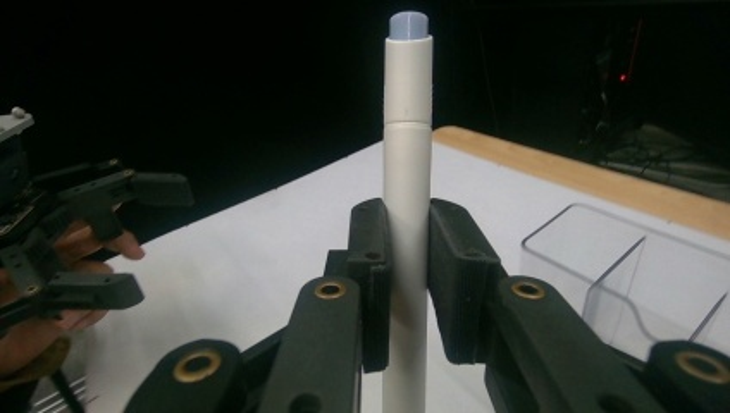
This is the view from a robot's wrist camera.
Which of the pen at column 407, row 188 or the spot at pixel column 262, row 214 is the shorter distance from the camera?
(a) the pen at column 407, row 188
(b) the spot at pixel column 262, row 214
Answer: (a) the pen at column 407, row 188
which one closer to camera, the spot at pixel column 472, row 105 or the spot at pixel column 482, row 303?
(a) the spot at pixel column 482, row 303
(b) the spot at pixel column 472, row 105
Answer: (a) the spot at pixel column 482, row 303
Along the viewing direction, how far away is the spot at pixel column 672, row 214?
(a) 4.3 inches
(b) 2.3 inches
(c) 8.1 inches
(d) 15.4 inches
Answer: (d) 15.4 inches
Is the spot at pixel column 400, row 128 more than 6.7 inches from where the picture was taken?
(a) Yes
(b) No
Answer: (b) No
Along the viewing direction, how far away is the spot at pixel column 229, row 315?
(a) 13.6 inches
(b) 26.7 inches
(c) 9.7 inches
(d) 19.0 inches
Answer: (a) 13.6 inches
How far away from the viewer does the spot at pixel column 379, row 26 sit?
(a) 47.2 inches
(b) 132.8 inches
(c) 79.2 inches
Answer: (a) 47.2 inches
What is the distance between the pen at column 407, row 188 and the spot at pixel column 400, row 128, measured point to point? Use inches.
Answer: 0.5 inches
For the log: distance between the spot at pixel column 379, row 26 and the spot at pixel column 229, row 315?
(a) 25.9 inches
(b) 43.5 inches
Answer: (b) 43.5 inches
